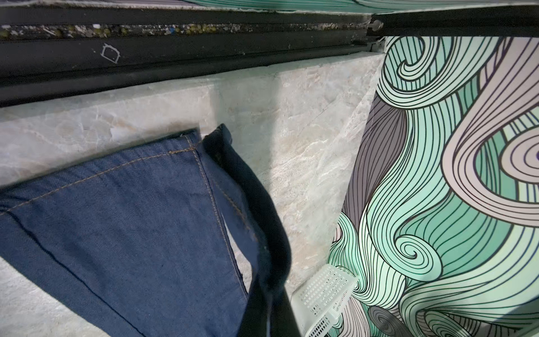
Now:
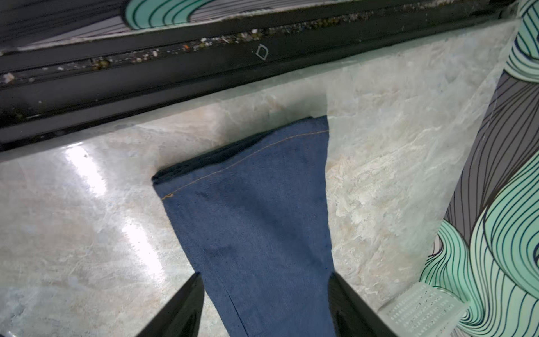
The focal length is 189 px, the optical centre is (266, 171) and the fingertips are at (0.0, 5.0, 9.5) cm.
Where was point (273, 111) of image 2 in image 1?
[117, 130]
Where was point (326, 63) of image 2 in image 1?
[188, 79]
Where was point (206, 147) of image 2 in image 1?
[5, 175]
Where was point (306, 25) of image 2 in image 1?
[175, 28]
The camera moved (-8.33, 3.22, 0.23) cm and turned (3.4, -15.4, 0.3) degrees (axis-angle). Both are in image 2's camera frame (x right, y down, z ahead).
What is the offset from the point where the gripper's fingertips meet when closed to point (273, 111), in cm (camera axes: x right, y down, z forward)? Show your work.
In image 1: (117, 130)
Lens distortion: small
Corrected for the turn = (117, 130) rotated by (-3.4, 15.4, -0.3) degrees = (187, 147)
Disparity in x = 187 − 273 = -86 px
Pixels from centre = 187 − 266 = -79 px
Depth = (focal length × move right − pixels from centre × move ahead) ÷ disparity = (189 × (-8.33) − (-79) × 0.23) ÷ (-86) = (-1574.37 − (-18.17)) ÷ (-86) = -1556.2 ÷ (-86) = 18.1 cm
Right of the camera ≈ 0.7 cm
Down from the camera ≈ -5.4 cm
From the fingertips = (right, down, depth) − fingertips = (0.7, -5.4, 18.1) − (0.0, 5.0, 9.5) = (0.7, -10.4, 8.6) cm
Is that point where the fingertips would close? no
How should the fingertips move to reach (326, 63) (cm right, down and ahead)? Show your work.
In image 1: (188, 79)
Lens distortion: small
Corrected for the turn = (188, 79) rotated by (-3.4, 15.4, -0.3) degrees = (244, 98)
Disparity in x = 244 − 326 = -82 px
Pixels from centre = 244 − 266 = -22 px
Depth = (focal length × move right − pixels from centre × move ahead) ÷ disparity = (189 × (-8.33) − (-22) × 0.23) ÷ (-82) = (-1574.37 − (-5.06)) ÷ (-82) = -1569.31 ÷ (-82) = 19.1 cm
Right of the camera ≈ 6.1 cm
Down from the camera ≈ -10.3 cm
From the fingertips = (right, down, depth) − fingertips = (6.1, -10.3, 19.1) − (0.0, 5.0, 9.5) = (6.1, -15.3, 9.6) cm
Is that point where the fingertips would close? no
